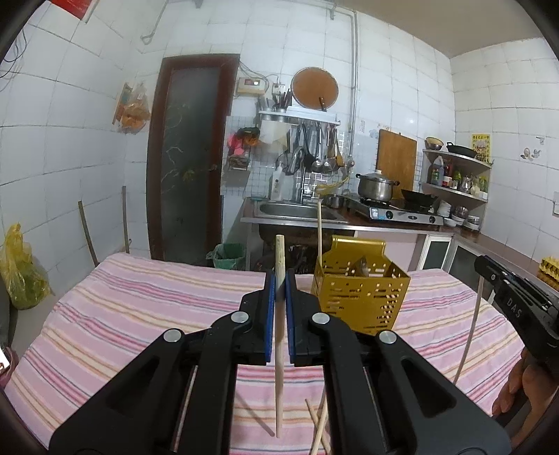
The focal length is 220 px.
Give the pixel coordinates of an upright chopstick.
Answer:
[278,368]

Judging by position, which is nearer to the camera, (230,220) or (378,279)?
(378,279)

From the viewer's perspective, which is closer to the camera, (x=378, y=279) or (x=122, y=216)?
(x=378, y=279)

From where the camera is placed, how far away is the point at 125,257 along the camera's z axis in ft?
1.520

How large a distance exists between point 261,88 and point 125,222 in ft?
4.944

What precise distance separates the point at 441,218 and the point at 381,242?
53.76 inches

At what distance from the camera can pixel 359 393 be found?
4.0 cm

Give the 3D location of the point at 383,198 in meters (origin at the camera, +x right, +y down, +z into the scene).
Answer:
(0.665, -0.156, 1.264)

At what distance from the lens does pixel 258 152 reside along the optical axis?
1487 mm

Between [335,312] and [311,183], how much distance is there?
132.2 cm

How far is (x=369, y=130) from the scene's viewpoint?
153.2 centimetres

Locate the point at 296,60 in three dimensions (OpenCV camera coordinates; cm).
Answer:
(13.4, -125.7, 131.9)

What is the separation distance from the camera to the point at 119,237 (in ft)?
4.617

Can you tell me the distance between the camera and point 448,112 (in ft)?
5.066

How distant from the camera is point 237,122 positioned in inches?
55.80

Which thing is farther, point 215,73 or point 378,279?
point 215,73

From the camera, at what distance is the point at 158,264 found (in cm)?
47.0

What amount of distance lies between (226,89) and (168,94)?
0.476 meters
